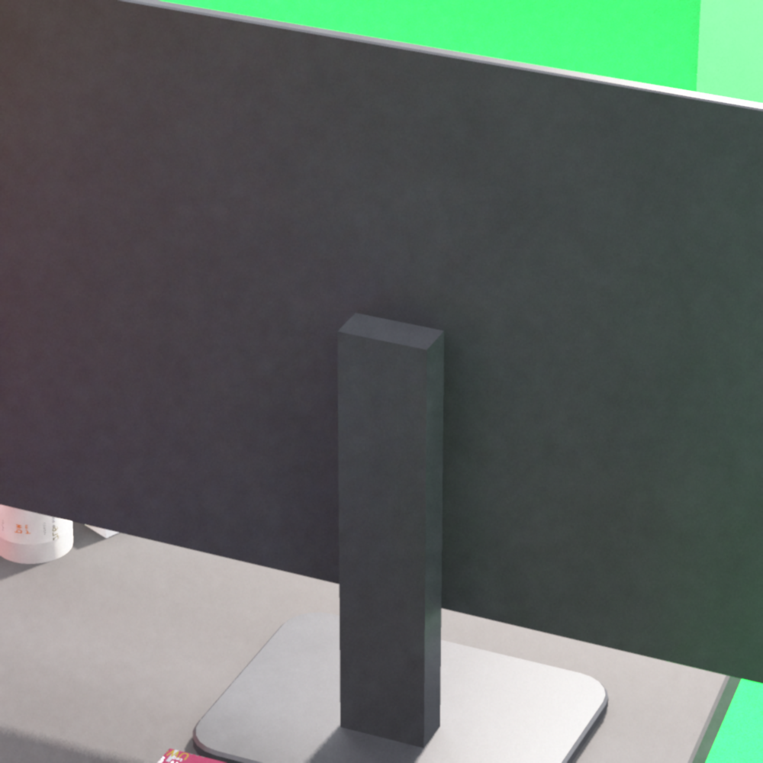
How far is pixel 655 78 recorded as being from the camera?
178.41 inches

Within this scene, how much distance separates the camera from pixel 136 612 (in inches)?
85.01

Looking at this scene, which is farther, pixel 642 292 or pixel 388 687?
pixel 388 687

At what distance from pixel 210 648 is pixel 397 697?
0.17m

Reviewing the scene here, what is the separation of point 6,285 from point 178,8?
0.764 feet

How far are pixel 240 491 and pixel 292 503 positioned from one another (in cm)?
3.4

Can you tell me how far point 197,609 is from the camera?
85.14 inches

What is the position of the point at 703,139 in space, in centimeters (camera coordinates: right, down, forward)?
(17.1, -12.8, 177.9)

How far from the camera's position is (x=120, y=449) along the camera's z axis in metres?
2.04

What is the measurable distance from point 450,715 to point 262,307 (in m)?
0.28

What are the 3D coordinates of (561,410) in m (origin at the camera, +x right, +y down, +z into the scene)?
(0.102, 0.016, 1.892)

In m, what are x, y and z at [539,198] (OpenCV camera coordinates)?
(0.087, -0.100, 1.836)

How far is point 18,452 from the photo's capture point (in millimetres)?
2071

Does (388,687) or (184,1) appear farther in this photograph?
(184,1)

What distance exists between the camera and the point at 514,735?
6.627 feet

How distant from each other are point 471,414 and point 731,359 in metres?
0.17

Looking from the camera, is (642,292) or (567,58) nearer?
(642,292)

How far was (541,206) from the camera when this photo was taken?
6.031 ft

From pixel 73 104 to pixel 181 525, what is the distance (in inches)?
10.83

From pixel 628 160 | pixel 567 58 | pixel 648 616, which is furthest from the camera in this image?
pixel 567 58

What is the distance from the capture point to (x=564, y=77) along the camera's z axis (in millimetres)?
1797

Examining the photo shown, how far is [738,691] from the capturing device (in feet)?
10.60

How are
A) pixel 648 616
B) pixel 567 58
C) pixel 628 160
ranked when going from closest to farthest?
pixel 628 160
pixel 648 616
pixel 567 58
